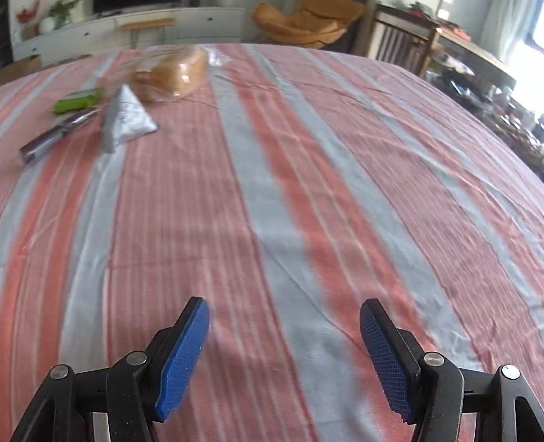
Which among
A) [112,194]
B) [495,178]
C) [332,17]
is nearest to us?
[112,194]

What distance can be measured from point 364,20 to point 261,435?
263.3 cm

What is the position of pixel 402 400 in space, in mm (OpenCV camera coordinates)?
(37, 50, 62)

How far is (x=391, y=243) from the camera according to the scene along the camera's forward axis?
17.4 cm

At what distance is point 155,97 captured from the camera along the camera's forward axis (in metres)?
0.25

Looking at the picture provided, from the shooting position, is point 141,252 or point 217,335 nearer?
point 217,335

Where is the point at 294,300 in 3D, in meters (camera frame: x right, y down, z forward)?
(0.011, 0.040, 0.139)

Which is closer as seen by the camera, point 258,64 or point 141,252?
point 141,252

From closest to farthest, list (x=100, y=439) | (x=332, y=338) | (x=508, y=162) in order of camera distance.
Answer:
(x=100, y=439) → (x=332, y=338) → (x=508, y=162)

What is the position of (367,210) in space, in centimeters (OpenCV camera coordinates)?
(6.7, -0.8, 19.3)

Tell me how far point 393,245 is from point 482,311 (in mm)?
81

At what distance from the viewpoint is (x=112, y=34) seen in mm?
1837

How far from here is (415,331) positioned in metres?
0.13

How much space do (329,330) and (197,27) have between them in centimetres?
277.6

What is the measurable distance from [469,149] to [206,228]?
36.6 centimetres

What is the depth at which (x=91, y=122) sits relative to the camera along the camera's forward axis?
23.3 cm

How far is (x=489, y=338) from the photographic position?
130mm

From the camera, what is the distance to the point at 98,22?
1.71 m

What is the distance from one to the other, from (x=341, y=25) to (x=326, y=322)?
2.24 metres

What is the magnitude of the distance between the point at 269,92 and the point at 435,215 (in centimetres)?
23.0

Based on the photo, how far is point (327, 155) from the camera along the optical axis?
0.770 feet

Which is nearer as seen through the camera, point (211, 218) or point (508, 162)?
point (211, 218)

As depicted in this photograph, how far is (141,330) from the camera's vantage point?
4.54 inches
